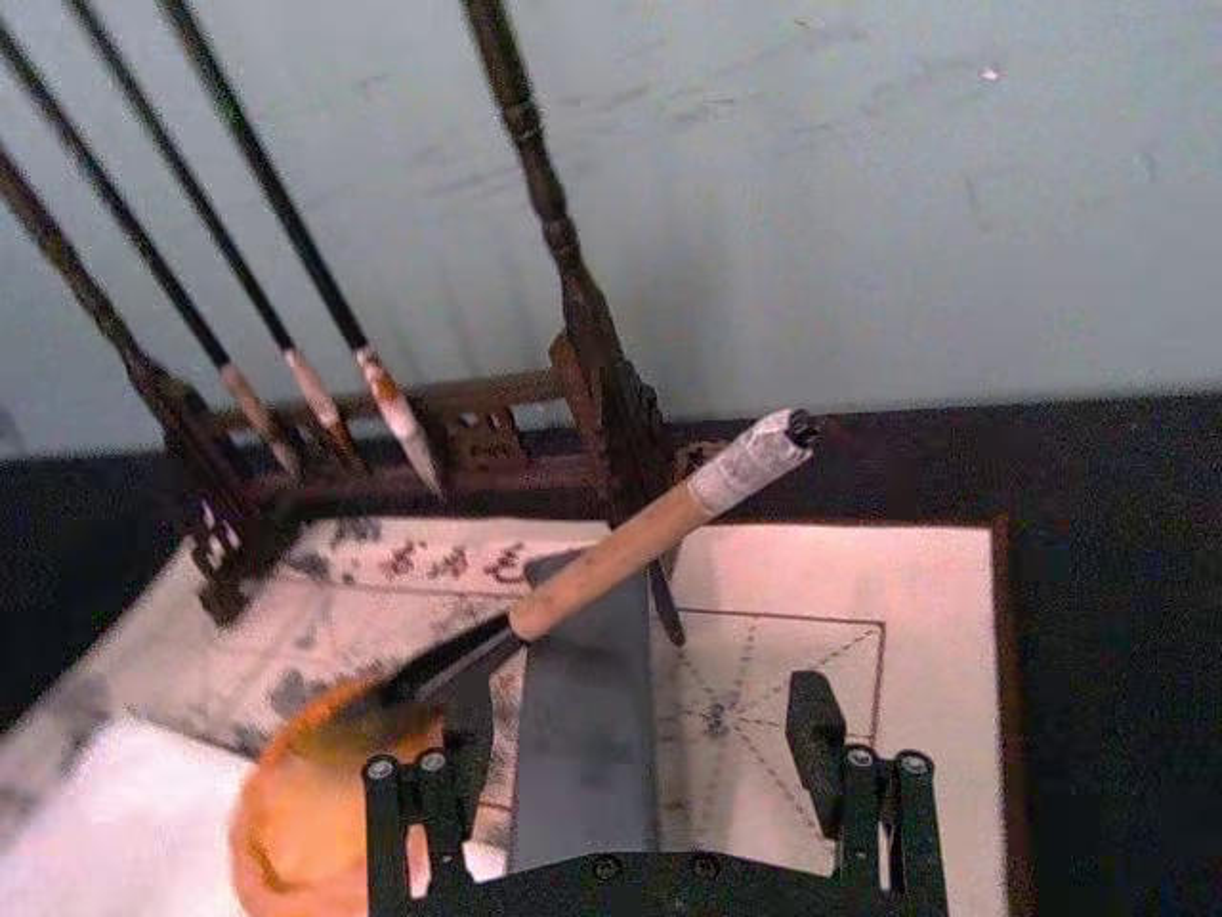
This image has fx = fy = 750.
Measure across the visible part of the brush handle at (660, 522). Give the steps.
True span ~ 1.3 cm
Endpoints: (649, 506), (675, 545)
Span in the image = sqrt((675 - 649)**2 + (545 - 506)**2) = 47 px
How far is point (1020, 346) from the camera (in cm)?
35.6
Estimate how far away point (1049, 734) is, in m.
0.241
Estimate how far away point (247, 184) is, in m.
0.449
